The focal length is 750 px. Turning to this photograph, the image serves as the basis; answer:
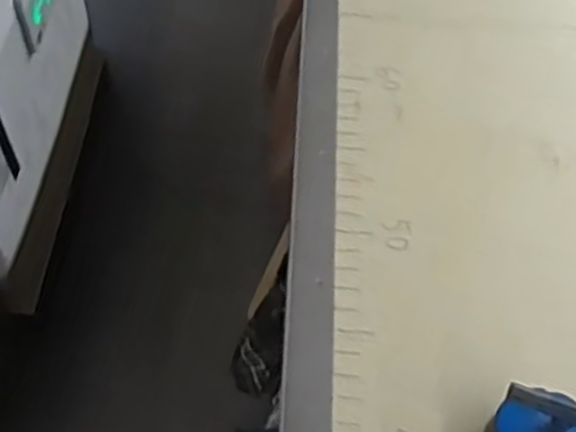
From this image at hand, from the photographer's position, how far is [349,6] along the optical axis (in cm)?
107.1

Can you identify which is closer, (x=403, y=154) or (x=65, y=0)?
(x=403, y=154)

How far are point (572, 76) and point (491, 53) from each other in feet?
0.358

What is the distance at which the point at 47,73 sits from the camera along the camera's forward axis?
1.572 meters

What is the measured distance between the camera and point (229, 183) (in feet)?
5.919

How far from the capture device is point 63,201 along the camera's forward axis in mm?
1688

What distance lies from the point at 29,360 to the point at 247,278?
49.6 cm

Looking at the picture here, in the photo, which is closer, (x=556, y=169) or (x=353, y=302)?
(x=353, y=302)

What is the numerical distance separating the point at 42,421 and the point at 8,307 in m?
0.239

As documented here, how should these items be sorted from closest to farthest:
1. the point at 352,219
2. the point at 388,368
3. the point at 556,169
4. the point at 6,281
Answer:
the point at 388,368 → the point at 352,219 → the point at 556,169 → the point at 6,281

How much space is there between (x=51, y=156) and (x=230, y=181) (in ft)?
1.414

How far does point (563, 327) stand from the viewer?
782 mm

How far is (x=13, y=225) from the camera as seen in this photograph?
56.23 inches

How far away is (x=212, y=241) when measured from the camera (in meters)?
1.727

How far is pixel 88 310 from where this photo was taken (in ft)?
5.153

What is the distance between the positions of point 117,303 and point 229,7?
82.1 centimetres

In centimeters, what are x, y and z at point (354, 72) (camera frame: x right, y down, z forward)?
(8.5, -18.7, 99.1)

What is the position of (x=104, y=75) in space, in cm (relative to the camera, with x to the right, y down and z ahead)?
(-49.3, -37.7, 198.3)

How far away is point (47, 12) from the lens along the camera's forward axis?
4.934 ft

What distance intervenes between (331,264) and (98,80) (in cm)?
132.0

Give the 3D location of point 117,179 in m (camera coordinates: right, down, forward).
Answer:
(-0.409, -0.088, 1.767)

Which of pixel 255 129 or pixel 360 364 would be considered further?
pixel 255 129

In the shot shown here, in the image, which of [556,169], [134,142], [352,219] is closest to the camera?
[352,219]
